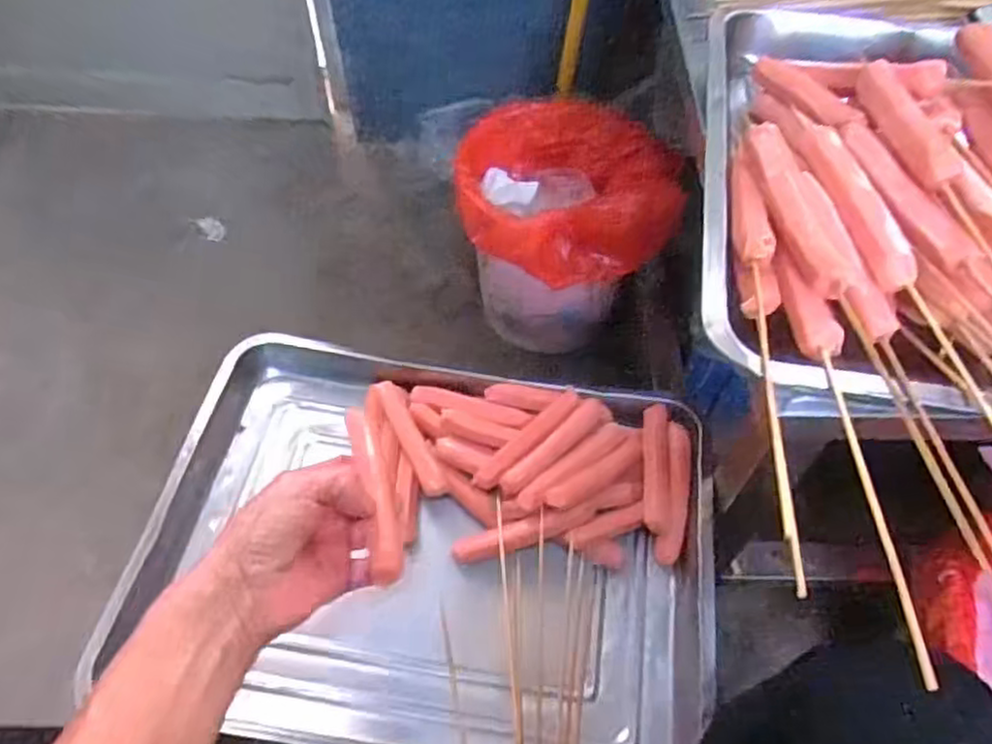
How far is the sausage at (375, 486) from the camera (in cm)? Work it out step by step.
Edge pixels: (363, 412), (389, 584)
Real span ≈ 10.8 cm
Span in pixels = √((389 − 363)² + (584 − 412)²) = 174 px
Focal length ≈ 700 px
Depth = focal length × real span / span in pixels = 700 × 10.8 / 174 = 43.4 cm
